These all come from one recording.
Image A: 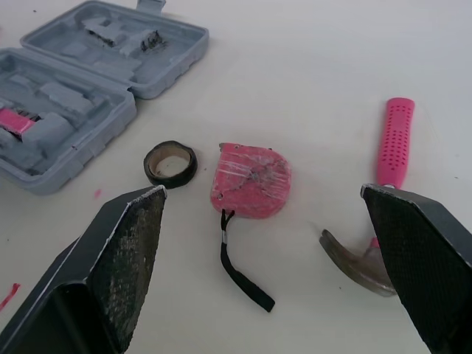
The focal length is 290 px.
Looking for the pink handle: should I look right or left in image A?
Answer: right
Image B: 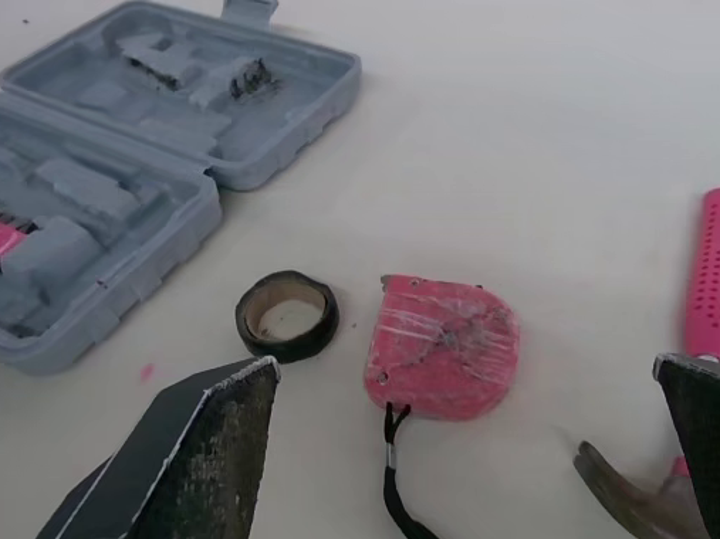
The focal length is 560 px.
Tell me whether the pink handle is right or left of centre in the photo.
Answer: right
